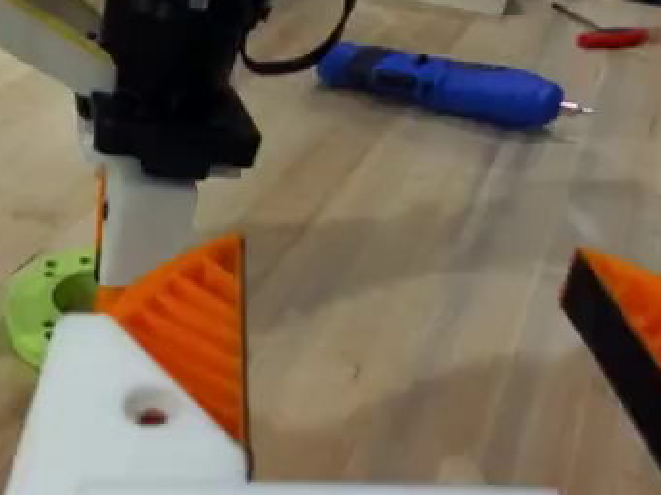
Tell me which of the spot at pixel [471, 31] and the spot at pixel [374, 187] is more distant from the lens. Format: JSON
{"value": "spot at pixel [471, 31]"}

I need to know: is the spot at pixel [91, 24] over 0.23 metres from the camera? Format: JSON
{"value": true}

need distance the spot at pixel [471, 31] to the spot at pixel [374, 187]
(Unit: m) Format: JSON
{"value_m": 0.341}

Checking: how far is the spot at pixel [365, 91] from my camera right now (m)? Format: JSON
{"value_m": 0.640}

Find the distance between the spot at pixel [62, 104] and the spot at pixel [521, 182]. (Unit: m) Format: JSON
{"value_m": 0.377}

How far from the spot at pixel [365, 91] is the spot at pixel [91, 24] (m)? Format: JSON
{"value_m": 0.378}

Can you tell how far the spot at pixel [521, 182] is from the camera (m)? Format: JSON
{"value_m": 0.547}

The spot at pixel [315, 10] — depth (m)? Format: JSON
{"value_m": 0.789}

